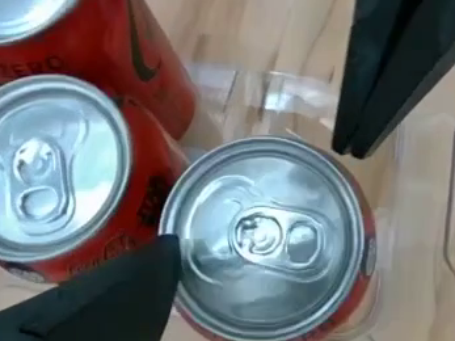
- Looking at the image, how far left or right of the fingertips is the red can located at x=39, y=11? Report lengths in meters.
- 0.086 m left
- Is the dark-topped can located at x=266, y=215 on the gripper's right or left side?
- left
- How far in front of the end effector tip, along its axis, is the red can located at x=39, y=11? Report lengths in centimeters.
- roughly 4.1 cm
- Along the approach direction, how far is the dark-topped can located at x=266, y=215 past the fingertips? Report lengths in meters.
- roughly 0.005 m
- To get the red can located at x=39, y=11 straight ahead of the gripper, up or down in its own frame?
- up
